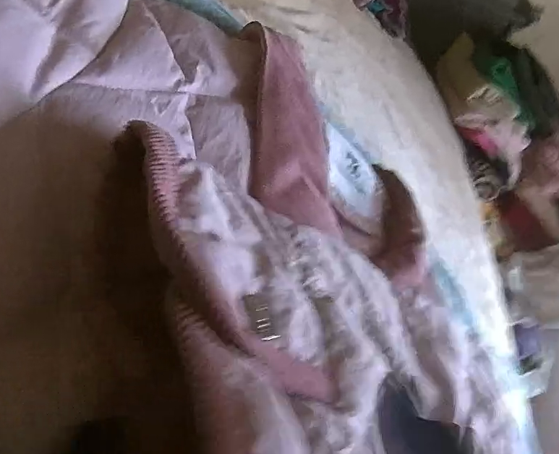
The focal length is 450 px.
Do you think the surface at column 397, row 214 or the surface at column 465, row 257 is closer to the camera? The surface at column 397, row 214.
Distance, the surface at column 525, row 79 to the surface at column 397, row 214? 147cm.
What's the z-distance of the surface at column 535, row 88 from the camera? 146cm.
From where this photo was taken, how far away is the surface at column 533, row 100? 147cm.
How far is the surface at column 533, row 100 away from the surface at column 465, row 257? 108cm.
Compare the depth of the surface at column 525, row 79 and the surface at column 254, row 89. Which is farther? The surface at column 525, row 79.
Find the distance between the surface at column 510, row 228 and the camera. 169cm.
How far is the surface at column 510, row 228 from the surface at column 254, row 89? 175cm.
